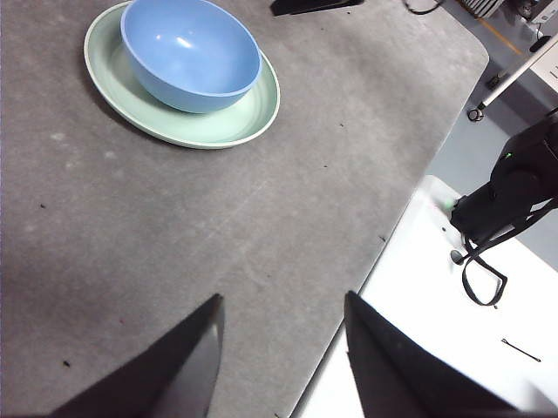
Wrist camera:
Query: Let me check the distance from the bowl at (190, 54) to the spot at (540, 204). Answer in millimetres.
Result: roughly 415 millimetres
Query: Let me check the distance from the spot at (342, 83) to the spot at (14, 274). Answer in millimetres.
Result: roughly 448 millimetres
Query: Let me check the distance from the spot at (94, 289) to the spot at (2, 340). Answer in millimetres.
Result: roughly 63 millimetres
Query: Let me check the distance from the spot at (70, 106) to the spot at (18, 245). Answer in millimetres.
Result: roughly 139 millimetres
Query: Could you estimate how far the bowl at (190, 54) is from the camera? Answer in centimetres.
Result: It's 44 centimetres away.
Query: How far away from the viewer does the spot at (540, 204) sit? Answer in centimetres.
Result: The depth is 43 centimetres.
